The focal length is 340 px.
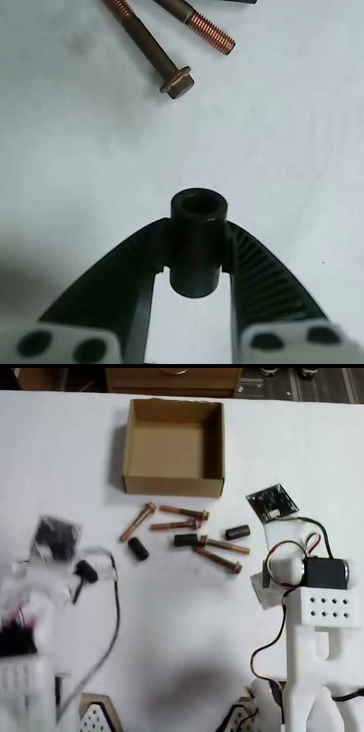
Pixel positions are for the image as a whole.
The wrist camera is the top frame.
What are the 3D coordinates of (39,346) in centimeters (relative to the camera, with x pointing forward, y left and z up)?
(7.4, 3.0, -3.5)

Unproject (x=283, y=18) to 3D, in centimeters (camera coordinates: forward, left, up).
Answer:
(18.8, -5.6, 9.1)

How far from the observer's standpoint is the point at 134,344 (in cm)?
8.3

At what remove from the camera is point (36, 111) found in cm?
19.6

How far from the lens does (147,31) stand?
0.178 meters

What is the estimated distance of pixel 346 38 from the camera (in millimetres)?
190

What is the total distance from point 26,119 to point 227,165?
0.116 metres

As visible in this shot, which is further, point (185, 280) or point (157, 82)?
point (157, 82)

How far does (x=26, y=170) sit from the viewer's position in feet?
0.665

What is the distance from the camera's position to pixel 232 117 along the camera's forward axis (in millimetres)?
198

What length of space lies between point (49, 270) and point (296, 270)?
15.4cm

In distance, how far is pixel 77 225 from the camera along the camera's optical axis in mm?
209

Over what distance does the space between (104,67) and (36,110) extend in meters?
0.045

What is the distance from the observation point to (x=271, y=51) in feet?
0.627

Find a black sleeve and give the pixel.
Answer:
(199, 236)

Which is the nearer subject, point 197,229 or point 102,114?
point 197,229

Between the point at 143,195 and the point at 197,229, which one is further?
the point at 143,195
